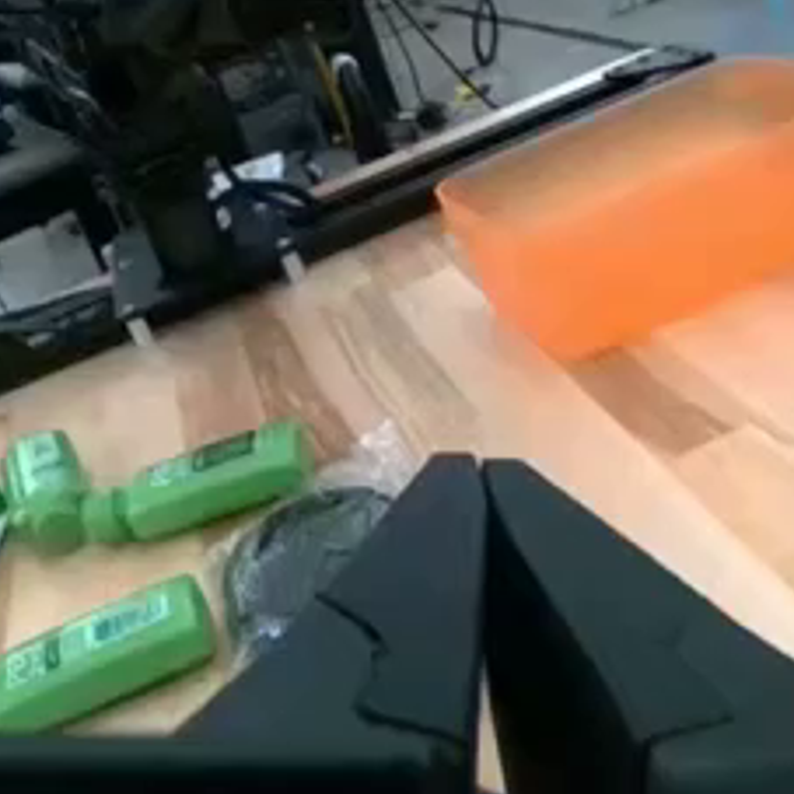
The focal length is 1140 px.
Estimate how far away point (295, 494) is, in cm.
48.4
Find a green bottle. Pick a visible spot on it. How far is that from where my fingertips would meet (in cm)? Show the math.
Where the fingertips would meet: at (481, 504), depth ≈ 10.9 cm
Green bottle: at (141, 638), depth ≈ 39.0 cm
Forward = object depth - fingertip depth = 39.0 - 10.9 = 28.1 cm
Right of the fingertips ≈ -8.9 cm
Down from the fingertips ≈ 9.4 cm
Distance = √(forward² + right² + down²) = √(28.1² + (-8.9)² + 9.4²) = 30.9 cm
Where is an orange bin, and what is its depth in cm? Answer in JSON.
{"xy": [701, 187], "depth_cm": 47.2}
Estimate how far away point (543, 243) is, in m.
0.47
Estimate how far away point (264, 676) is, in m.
0.06
